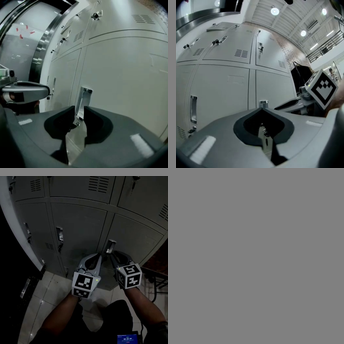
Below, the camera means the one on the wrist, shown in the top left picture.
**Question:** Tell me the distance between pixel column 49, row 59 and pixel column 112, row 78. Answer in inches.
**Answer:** Straight line: 31 inches.

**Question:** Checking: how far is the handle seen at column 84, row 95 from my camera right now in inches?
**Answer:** Roughly 6 inches from the viewpoint.

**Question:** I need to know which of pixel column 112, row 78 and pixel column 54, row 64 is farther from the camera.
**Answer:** Pixel column 54, row 64 is further away.

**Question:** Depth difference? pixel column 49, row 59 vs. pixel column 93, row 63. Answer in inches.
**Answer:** 17 inches farther.

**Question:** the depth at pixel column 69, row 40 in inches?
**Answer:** Roughly 11 inches from the viewpoint.

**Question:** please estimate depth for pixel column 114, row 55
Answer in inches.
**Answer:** I'd say 4 inches.

